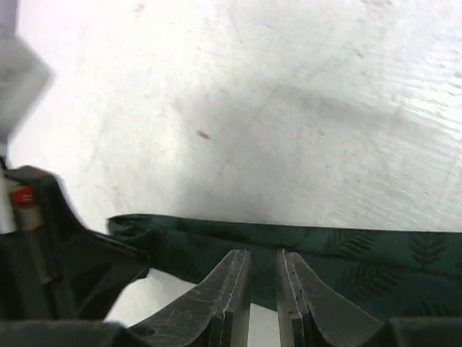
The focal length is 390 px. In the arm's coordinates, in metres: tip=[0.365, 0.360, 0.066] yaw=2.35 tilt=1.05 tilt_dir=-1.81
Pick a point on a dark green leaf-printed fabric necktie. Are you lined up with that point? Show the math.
Dark green leaf-printed fabric necktie: pixel (395, 273)
Where the gripper would land if lowered straight down: (333, 241)
Gap right in the image: about 0.033 m
Gap up in the image: about -0.010 m
Image right, in the arm's axes = (cos(yaw), sin(yaw)) = (cos(2.35), sin(2.35)) = (-0.703, 0.711)
Image up, in the arm's axes = (-sin(yaw), cos(yaw)) = (-0.711, -0.703)
Move = gap right * image right + gap up * image up = 0.033 * (-0.703, 0.711) + (-0.010) * (-0.711, -0.703) = (-0.016, 0.030) m
Goal = tip + move = (0.365, 0.360) + (-0.016, 0.030) = (0.349, 0.390) m
Distance to move = sqrt((-0.016)^2 + 0.030^2) = 0.034 m
Lined up (within 0.02 m)? 0.034 >= 0.02, so no
